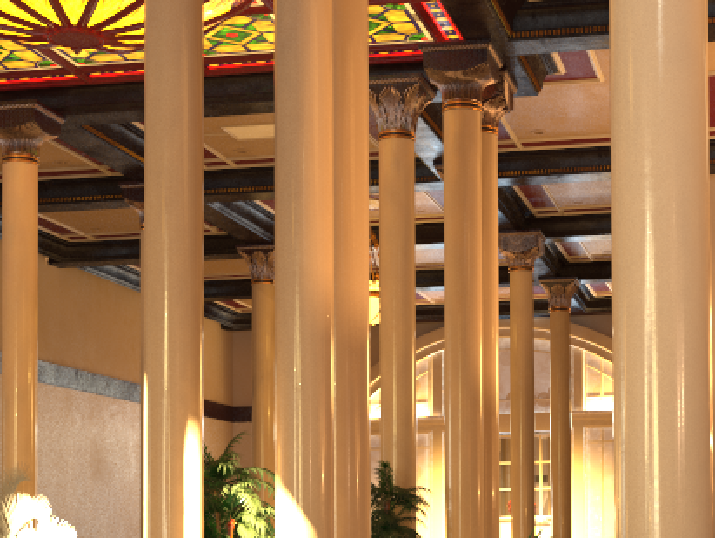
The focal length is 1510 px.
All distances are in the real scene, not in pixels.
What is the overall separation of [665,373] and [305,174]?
4473 millimetres

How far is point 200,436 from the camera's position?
9.36 metres

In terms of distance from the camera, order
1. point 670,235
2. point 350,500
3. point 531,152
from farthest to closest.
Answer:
point 531,152 > point 350,500 > point 670,235

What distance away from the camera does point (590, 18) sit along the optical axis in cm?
1387

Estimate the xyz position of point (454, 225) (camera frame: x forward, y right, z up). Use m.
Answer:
(13.97, 0.89, 0.39)

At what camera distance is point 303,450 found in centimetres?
900

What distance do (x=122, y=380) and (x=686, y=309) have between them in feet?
74.5

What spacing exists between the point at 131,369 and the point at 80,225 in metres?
4.81

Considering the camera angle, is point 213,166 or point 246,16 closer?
point 246,16

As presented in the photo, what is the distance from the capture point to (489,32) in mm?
13858

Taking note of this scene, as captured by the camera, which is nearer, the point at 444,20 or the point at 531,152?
the point at 444,20

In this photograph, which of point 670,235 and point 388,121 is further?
point 388,121

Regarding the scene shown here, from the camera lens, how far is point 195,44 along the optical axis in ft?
32.0

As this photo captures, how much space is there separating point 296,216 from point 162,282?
2.98 feet

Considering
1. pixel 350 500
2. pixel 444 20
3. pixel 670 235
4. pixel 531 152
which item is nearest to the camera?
pixel 670 235

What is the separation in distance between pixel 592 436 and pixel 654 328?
2552cm

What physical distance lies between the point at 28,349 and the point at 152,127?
22.3 feet

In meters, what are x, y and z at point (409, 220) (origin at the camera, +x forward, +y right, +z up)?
(15.05, 0.52, 0.46)

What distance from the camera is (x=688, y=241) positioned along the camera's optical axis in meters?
5.22

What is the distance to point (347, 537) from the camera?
969 centimetres

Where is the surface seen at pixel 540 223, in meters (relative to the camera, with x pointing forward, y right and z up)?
(22.78, 2.73, 0.67)

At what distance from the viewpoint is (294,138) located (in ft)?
30.6

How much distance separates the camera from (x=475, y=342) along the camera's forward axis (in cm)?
1379
